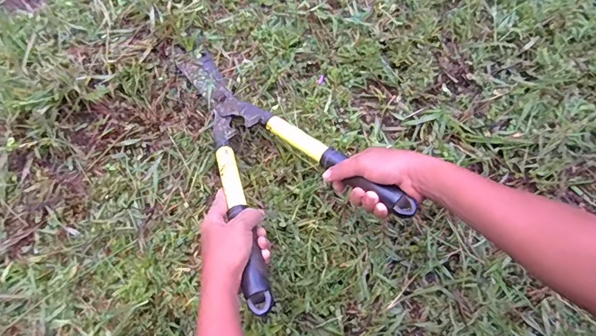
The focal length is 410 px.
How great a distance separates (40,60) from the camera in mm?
681

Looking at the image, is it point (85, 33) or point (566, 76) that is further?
point (85, 33)

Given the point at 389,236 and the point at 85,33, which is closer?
the point at 389,236

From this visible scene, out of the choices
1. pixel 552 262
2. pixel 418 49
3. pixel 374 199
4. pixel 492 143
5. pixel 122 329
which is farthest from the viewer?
pixel 418 49

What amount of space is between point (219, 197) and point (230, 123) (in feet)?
0.491

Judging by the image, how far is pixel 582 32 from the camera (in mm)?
651

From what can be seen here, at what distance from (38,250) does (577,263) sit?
0.665 metres

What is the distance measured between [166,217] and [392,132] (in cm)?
36.6

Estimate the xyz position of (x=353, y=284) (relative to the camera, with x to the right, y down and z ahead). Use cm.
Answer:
(7.5, 15.9, 56.4)

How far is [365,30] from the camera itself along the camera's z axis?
0.685 metres

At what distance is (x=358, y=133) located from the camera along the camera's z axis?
64.5cm

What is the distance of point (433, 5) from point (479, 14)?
0.077 m

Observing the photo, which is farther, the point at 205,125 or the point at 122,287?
the point at 205,125

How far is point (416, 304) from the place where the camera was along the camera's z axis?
1.829ft

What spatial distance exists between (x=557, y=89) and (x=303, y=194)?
41.7 cm

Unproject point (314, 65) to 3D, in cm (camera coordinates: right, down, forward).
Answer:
(2.7, -16.8, 67.8)

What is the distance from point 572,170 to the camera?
1.946 feet

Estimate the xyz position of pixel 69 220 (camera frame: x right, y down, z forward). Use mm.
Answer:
(-342, 78, 619)

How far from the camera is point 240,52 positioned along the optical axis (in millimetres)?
687

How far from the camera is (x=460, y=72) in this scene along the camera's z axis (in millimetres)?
649

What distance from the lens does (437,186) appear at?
0.438 metres

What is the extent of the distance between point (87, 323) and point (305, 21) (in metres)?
0.560

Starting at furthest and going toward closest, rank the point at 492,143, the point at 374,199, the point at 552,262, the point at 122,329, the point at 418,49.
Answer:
1. the point at 418,49
2. the point at 492,143
3. the point at 122,329
4. the point at 374,199
5. the point at 552,262
